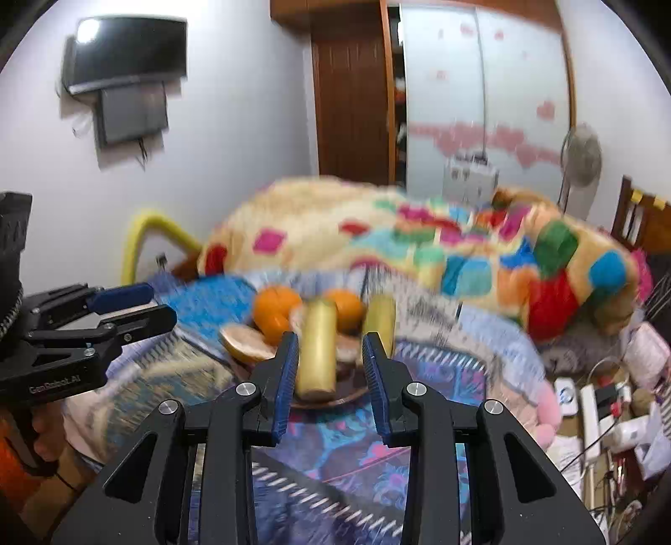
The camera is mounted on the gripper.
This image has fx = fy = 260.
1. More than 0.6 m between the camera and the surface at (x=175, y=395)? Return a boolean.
False
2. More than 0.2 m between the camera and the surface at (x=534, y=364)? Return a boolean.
True
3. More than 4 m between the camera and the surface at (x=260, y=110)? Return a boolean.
False
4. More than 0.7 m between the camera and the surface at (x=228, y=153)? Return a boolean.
True
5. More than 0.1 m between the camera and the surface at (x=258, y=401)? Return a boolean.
False
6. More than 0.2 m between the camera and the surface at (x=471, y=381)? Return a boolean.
True
